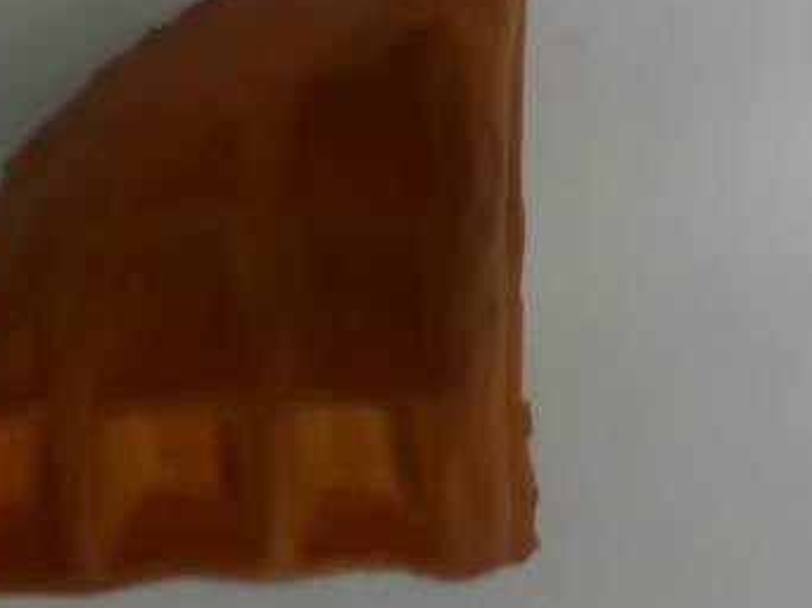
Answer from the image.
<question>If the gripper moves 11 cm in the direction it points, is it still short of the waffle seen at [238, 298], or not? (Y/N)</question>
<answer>N</answer>
